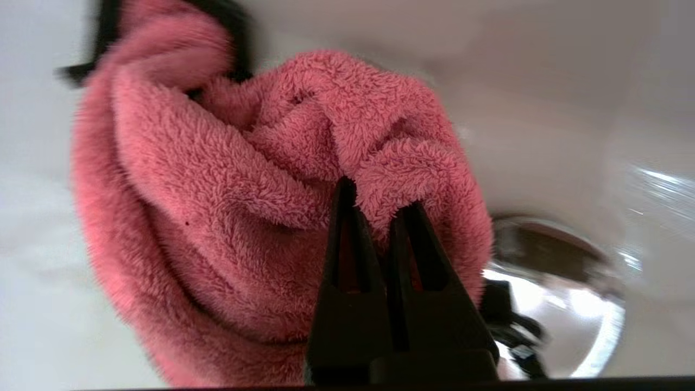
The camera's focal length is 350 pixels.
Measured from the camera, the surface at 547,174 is 13 cm away.
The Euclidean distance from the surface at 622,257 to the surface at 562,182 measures 4 cm.
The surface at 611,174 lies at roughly 13 cm from the camera.
